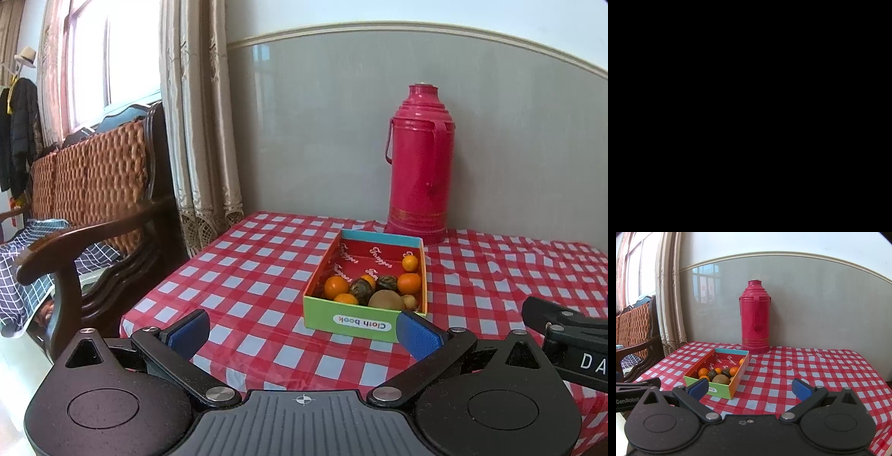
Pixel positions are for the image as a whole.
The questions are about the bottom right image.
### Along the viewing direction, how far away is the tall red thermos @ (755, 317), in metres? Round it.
0.56

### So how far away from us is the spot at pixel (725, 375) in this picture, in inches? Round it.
16

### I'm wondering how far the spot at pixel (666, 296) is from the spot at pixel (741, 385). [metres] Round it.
0.75

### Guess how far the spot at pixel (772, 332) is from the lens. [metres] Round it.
0.74

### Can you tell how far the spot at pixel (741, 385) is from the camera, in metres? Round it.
0.43

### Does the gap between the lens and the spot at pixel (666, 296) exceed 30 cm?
yes

